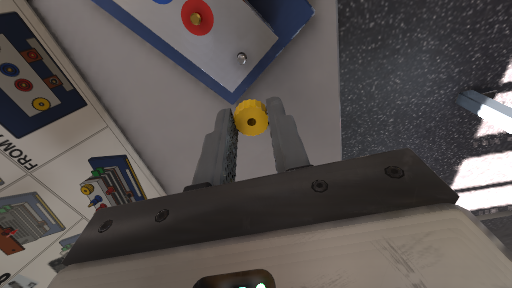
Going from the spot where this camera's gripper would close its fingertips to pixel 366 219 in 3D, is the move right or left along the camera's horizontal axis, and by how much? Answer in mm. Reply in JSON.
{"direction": "right", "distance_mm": 30}

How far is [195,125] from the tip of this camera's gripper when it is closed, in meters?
0.152

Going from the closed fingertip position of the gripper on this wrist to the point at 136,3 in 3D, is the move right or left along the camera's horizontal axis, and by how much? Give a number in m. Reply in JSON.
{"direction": "left", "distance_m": 0.075}

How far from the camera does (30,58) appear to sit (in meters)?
0.195

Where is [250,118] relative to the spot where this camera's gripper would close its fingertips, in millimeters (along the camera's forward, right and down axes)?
(3, -1, 2)

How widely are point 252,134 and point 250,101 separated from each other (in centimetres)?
2.4

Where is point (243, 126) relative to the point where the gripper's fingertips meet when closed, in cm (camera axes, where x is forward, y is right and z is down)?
(-0.5, -0.5, 0.9)

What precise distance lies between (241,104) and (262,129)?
0.077 feet

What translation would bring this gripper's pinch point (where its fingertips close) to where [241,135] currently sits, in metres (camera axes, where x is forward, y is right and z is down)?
(0.142, -0.017, 0.010)

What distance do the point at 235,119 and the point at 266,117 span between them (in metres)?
0.022

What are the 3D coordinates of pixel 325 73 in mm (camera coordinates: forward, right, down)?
(242, 83, -84)

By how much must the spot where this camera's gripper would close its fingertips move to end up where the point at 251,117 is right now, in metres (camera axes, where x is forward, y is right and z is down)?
(-0.010, 0.000, 0.003)

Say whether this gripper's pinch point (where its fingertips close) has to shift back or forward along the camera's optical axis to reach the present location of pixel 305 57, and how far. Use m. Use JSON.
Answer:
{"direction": "forward", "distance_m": 0.078}

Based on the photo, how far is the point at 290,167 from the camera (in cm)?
8.5

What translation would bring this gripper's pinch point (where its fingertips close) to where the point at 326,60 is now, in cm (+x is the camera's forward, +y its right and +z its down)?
(8.1, 8.4, -7.4)

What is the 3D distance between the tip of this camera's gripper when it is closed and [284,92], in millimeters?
119

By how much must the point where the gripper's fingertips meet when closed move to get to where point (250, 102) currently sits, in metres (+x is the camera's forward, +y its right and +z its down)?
(-0.011, 0.000, -0.007)

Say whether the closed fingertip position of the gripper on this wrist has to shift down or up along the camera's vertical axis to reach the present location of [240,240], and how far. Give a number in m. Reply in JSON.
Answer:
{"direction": "down", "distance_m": 0.047}

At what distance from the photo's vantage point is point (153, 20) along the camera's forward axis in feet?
0.454

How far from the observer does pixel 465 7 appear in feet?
2.779
